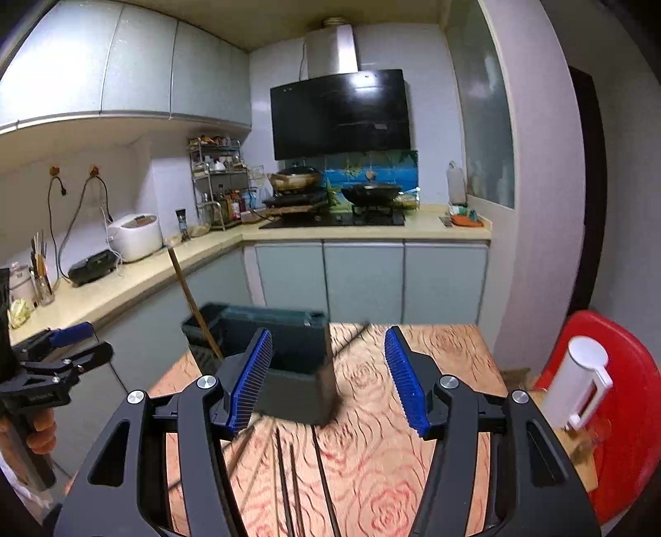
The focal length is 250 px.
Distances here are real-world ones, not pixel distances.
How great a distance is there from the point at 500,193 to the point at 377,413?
92.0 cm

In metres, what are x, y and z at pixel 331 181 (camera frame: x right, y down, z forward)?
(0.020, -0.583, 1.588)

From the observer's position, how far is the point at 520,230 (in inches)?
25.32

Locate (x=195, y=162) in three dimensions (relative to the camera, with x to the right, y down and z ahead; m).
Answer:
(-0.809, -0.660, 1.301)

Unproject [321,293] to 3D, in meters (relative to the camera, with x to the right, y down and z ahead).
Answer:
(-0.032, 0.112, 1.254)

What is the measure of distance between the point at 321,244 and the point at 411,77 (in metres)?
1.219

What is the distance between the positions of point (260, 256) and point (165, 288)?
0.555 m

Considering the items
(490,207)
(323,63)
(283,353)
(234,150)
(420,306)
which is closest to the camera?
(283,353)

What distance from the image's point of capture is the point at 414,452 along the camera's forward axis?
0.264 meters

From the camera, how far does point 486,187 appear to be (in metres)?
0.971

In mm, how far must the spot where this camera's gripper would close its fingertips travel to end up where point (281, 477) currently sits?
266

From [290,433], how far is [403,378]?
1.035 feet

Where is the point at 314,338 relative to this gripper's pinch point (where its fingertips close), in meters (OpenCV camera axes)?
(-0.019, 0.048, 0.185)

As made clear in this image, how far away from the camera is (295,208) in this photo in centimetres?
125.1

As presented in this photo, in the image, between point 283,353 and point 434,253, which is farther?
point 434,253

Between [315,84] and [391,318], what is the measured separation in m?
1.430

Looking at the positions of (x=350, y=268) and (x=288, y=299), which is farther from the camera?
(x=288, y=299)

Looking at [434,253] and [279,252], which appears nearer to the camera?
[434,253]

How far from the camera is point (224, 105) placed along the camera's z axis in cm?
125.7

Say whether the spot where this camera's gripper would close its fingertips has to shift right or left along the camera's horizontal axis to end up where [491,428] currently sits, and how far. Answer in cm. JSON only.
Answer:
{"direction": "right", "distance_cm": 5.3}

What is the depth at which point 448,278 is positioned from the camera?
3.432 feet

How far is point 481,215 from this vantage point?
103.7 centimetres

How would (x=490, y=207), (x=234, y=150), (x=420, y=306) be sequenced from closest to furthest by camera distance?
(x=490, y=207) → (x=420, y=306) → (x=234, y=150)

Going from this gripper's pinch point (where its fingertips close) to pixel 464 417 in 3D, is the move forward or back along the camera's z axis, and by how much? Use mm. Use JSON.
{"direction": "back", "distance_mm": 71}

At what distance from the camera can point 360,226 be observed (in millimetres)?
1151

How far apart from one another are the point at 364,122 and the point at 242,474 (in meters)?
1.575

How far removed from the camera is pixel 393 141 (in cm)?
129.0
